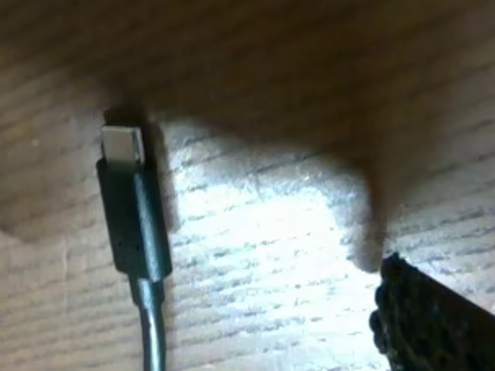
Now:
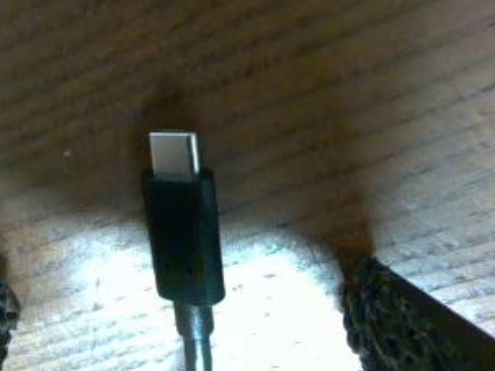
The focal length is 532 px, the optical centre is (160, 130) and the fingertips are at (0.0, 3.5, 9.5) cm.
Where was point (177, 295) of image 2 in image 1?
[130, 269]
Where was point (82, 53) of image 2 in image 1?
[39, 57]
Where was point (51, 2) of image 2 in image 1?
[12, 12]
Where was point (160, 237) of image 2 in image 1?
[113, 219]
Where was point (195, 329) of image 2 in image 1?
[146, 300]
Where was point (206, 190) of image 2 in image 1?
[145, 182]
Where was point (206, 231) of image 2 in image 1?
[151, 216]
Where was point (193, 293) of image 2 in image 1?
[142, 268]
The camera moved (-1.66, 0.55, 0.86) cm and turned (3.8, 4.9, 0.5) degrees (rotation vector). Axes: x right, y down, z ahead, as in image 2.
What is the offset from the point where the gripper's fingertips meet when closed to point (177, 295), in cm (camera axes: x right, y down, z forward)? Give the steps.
Match in image 1: (130, 269)
Lens distortion: small
Corrected for the turn = (130, 269) rotated by (-3.8, -4.9, -0.5) degrees = (84, 309)
Disparity in x = 84 - 177 = -93 px
Pixels from centre = 84 - 160 = -76 px
Depth = (focal length * move right - pixels from centre * move ahead) / disparity = (532 * (-1.66) - (-76) * 0.86) / (-93) = (-883.12 - (-65.36)) / (-93) = -817.76 / (-93) = 8.8 cm
Right of the camera = (x - centre x) * depth / focal length = (177 - 160) * 8.8 / 532 = 0.3 cm
Down from the camera = (y - centre y) * depth / focal length = (295 - 130) * 8.8 / 532 = 2.7 cm
Offset = (right, down, depth) - fingertips = (0.3, 2.7, 8.8) - (0.0, 3.5, 9.5) = (0.3, -0.8, -0.7) cm
Would the fingertips close on that exact spot? yes
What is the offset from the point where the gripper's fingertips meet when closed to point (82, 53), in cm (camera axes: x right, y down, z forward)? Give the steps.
Match in image 1: (39, 57)
Lens distortion: small
Corrected for the turn = (39, 57) rotated by (-3.8, -4.9, -0.5) degrees = (-9, 93)
Disparity in x = -9 - 82 = -91 px
Pixels from centre = -9 - 160 = -169 px
Depth = (focal length * move right - pixels from centre * move ahead) / disparity = (532 * (-1.66) - (-169) * 0.86) / (-91) = (-883.12 - (-145.34)) / (-91) = -737.78 / (-91) = 8.1 cm
Right of the camera = (x - centre x) * depth / focal length = (82 - 160) * 8.1 / 532 = -1.2 cm
Down from the camera = (y - centre y) * depth / focal length = (53 - 130) * 8.1 / 532 = -1.2 cm
Offset = (right, down, depth) - fingertips = (-1.2, -1.2, 8.1) - (0.0, 3.5, 9.5) = (-1.2, -4.7, -1.4) cm
Would the fingertips close on that exact spot? no
